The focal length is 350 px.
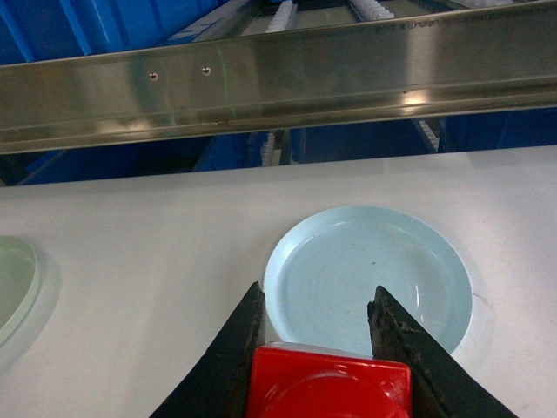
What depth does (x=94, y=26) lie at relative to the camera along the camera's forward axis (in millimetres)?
333

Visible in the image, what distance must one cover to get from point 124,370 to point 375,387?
0.31 meters

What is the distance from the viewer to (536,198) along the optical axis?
38.6cm

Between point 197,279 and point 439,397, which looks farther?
point 197,279

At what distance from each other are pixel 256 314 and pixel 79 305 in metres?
0.35

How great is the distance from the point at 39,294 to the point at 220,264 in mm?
199

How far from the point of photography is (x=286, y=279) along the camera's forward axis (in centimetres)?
34.5

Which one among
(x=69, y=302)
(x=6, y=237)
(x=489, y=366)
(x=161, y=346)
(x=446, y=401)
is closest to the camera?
(x=446, y=401)

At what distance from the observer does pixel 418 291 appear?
0.32 meters

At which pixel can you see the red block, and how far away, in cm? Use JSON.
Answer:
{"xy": [328, 382], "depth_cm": 6.5}

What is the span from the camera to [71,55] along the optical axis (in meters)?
0.35

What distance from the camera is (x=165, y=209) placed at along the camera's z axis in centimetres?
44.5

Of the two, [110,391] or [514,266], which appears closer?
[110,391]

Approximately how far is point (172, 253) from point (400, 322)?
34.9 centimetres

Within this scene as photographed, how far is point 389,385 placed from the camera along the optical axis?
0.07 metres

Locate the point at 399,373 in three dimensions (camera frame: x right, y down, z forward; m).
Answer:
(0.023, 0.032, 0.070)

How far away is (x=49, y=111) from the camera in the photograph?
1.275 ft

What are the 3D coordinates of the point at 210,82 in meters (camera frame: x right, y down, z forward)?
(-0.078, -0.139, 0.361)
